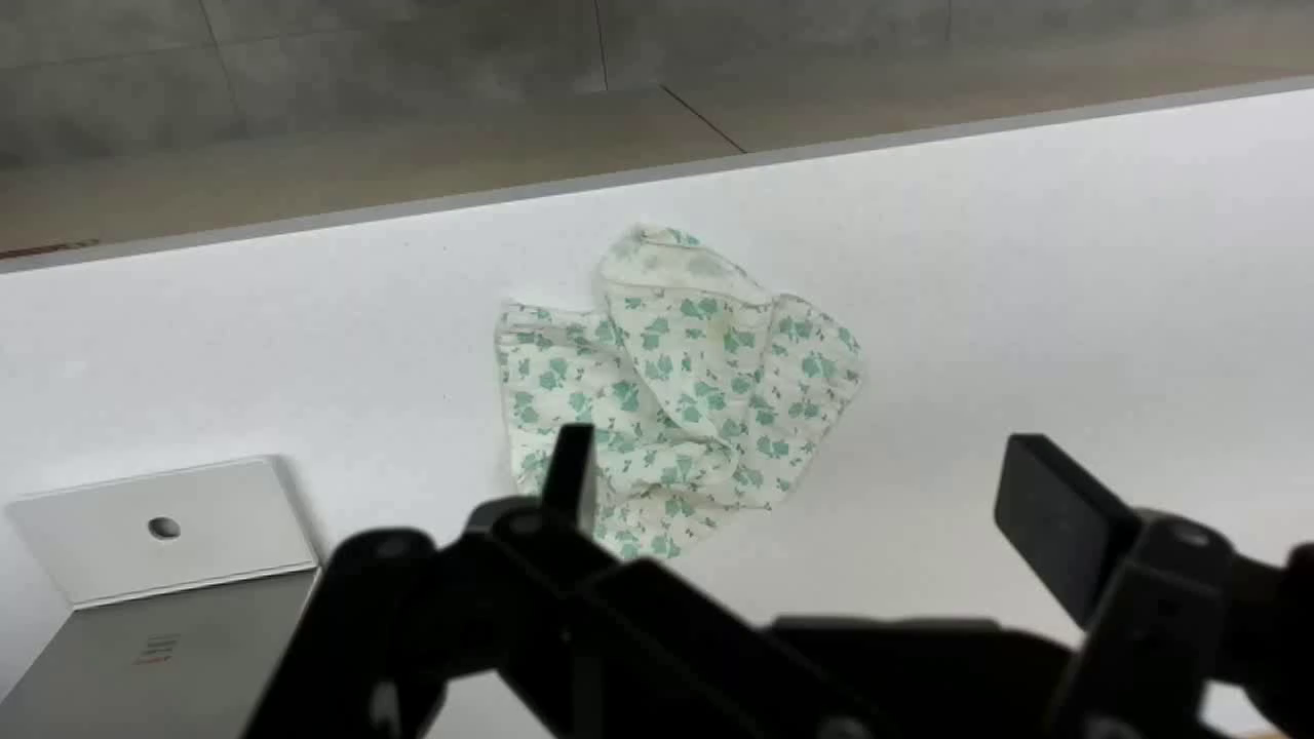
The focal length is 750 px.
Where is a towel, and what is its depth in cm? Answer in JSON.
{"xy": [688, 354], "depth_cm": 54.2}
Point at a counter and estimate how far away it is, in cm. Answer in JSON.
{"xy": [1028, 288], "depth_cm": 56.1}
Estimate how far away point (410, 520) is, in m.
0.581
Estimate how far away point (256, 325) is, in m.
0.498
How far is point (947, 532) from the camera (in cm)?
65.9
